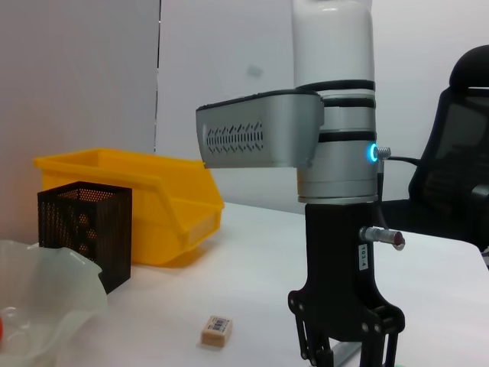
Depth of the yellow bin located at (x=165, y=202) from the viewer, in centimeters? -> ~55.0cm
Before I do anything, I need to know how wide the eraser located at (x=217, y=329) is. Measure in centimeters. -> ~2.4cm
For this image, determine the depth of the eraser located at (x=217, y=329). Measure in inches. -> ~16.8in
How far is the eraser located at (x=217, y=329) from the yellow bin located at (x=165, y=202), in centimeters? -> ~17.9cm
